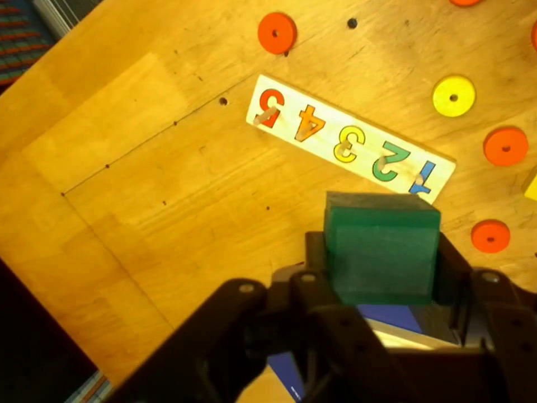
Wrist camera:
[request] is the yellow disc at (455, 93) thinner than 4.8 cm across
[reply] yep
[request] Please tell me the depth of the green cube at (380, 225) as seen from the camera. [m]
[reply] about 0.147 m
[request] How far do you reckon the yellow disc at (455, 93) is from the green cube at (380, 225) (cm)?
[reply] about 27.3 cm
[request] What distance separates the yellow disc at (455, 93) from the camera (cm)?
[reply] about 37.2 cm
